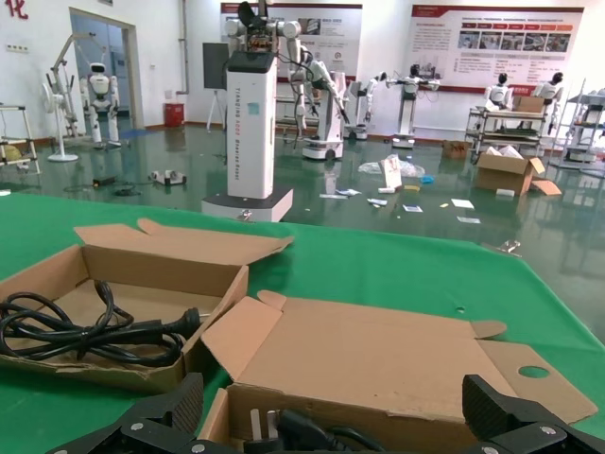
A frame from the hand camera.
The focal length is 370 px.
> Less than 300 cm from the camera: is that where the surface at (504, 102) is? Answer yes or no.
no
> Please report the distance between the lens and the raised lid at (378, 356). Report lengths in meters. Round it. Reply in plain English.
In camera coordinates, the raised lid at (378, 356) has a depth of 0.37 m.
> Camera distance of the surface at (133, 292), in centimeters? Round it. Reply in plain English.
Along the camera's viewing axis, the surface at (133, 292) is 51 cm out.
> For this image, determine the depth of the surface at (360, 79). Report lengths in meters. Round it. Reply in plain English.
In camera coordinates, the surface at (360, 79) has a depth of 6.72 m.
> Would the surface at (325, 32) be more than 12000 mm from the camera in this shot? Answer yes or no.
no
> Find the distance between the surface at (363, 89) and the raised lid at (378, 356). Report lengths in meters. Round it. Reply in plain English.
The surface at (363, 89) and the raised lid at (378, 356) are 6.90 m apart.
